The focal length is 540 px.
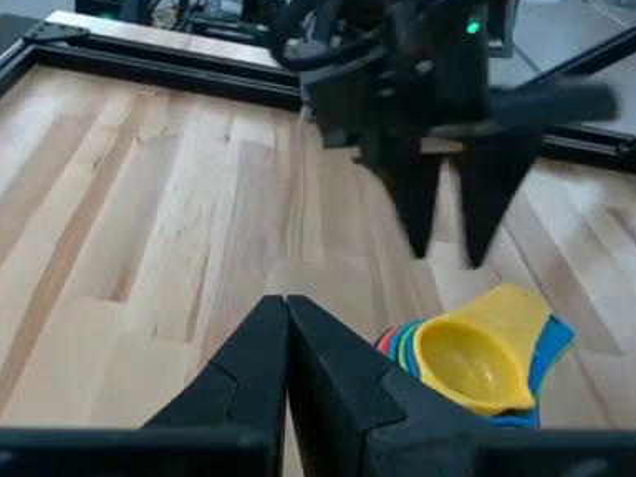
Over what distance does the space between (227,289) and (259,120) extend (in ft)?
0.88

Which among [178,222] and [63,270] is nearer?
[63,270]

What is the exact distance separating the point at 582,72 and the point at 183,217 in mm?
457

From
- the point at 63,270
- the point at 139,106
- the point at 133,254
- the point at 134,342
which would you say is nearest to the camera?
the point at 134,342

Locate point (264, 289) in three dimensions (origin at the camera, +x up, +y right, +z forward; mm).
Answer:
(-36, -39, 381)

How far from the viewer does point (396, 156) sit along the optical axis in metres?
0.34

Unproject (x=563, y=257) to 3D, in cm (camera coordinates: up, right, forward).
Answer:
(-1.7, 21.6, 51.2)

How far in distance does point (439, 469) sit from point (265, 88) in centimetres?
59.7

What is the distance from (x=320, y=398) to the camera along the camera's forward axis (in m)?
0.08

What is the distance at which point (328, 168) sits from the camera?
21.13 inches

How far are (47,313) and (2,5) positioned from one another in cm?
328.9

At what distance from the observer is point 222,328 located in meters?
0.34

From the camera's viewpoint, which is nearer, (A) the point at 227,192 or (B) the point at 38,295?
(B) the point at 38,295

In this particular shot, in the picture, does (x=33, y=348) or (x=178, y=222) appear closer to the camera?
(x=33, y=348)

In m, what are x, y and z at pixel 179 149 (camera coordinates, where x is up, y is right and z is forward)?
(0.084, -0.131, 0.495)

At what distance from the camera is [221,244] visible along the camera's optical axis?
15.97 inches

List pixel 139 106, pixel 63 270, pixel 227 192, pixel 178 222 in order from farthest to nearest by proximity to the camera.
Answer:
pixel 139 106 → pixel 227 192 → pixel 178 222 → pixel 63 270

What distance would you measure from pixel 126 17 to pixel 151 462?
1.77 m

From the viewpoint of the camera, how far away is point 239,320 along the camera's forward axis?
0.35m

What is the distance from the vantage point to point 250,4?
9.111 feet

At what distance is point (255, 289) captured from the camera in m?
0.38

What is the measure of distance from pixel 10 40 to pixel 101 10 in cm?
97.4

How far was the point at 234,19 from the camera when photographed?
8.859 ft
